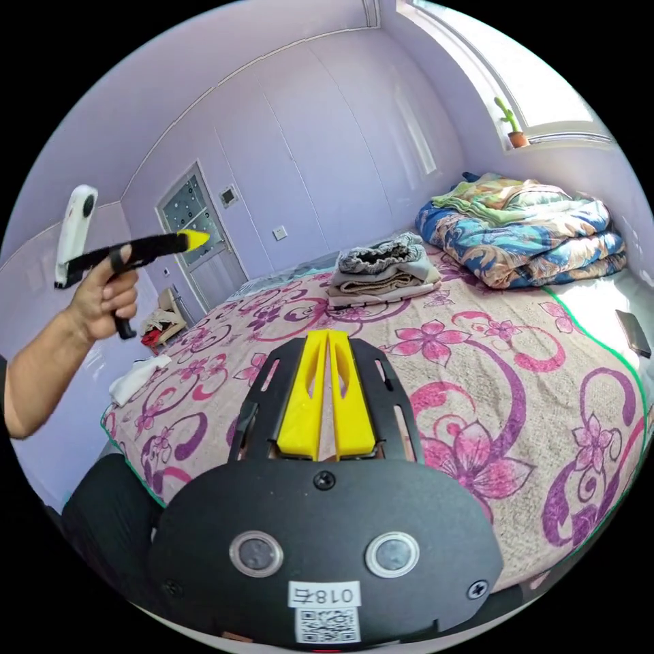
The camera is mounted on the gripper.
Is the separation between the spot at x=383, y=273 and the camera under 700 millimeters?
Yes.
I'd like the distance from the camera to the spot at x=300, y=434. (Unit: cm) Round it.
6 centimeters.
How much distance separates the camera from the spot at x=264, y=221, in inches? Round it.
53 inches.
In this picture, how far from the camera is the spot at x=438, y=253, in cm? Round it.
61 centimeters.
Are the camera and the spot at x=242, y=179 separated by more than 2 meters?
No.
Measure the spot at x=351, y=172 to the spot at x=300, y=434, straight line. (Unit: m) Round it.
1.53 meters.
